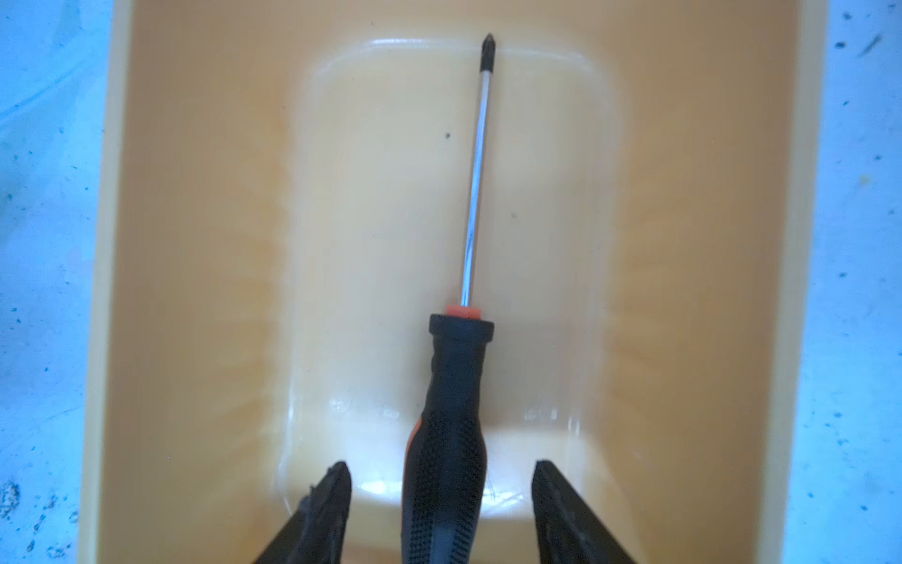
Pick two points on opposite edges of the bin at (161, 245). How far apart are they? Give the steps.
Actual size ≈ 16.5 cm
Opposite edges: (95, 281), (806, 281)
Apparent size = 806 − 95 = 711 px
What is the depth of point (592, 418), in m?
0.130
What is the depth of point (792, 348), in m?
0.067
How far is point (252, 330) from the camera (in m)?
0.125
